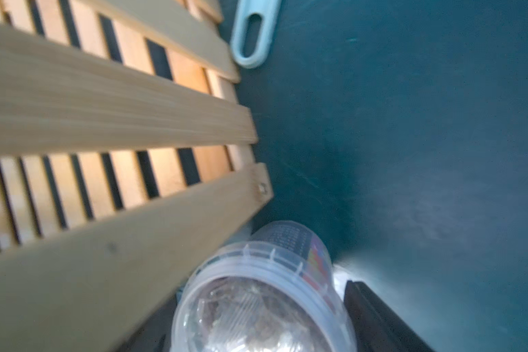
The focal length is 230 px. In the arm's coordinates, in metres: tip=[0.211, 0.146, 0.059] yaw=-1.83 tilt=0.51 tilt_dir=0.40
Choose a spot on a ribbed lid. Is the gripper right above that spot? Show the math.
Ribbed lid: pixel (259, 313)
Going straight down, the gripper lands at: (258, 299)
Gap right in the image: about 0.004 m
Gap up in the image: about 0.003 m
Image right, in the arm's axes = (cos(yaw), sin(yaw)) = (cos(-1.83), sin(-1.83)) = (-0.256, -0.967)
Image up, in the arm's axes = (-sin(yaw), cos(yaw)) = (0.967, -0.256)
Move = gap right * image right + gap up * image up = 0.004 * (-0.256, -0.967) + 0.003 * (0.967, -0.256) = (0.002, -0.005) m
New position = tip + move = (0.211, 0.146) + (0.002, -0.005) = (0.213, 0.141) m
Distance to move = sqrt(0.002^2 + (-0.005)^2) = 0.005 m
Lined up (within 0.02 m)? 0.005 < 0.02, so yes
